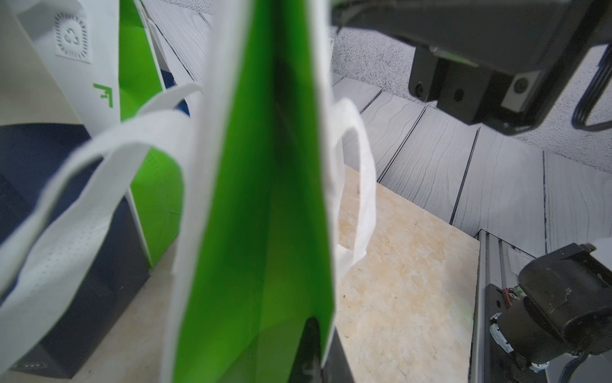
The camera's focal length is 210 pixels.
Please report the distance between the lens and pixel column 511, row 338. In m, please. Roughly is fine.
0.29m

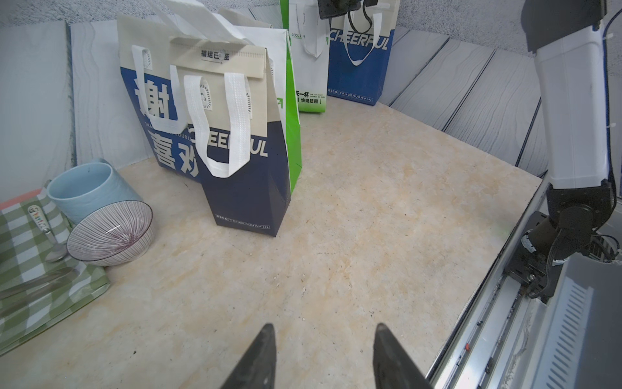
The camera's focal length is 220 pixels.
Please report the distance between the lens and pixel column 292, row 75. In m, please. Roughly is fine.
0.35m

